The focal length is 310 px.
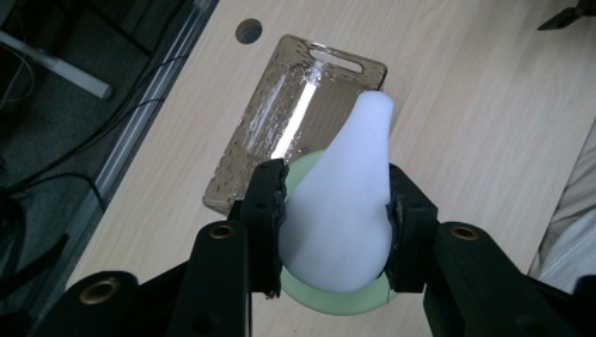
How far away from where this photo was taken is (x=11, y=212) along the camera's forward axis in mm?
1337

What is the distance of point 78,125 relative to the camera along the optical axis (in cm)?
135.9

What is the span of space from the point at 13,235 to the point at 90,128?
0.573 m

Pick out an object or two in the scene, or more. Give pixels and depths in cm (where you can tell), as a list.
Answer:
- green plate [352, 301]
- bin [281, 118]: 48.2 cm

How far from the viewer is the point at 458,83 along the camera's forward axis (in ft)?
1.427

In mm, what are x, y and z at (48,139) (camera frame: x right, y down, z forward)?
(-1142, -133, 1383)

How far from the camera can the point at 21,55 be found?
1.512 m

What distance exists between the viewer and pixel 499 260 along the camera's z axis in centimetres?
6.1

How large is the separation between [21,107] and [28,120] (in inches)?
3.46

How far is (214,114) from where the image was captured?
20.21 inches

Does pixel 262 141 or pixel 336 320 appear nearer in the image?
pixel 336 320

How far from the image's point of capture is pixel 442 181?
417mm

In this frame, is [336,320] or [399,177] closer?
[399,177]

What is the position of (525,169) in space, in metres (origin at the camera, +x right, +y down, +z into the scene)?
(0.299, 0.001, 0.398)

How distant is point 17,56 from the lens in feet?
5.000

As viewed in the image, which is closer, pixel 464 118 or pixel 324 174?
pixel 324 174

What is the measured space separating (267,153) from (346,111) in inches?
5.39

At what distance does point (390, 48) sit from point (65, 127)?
4.932ft
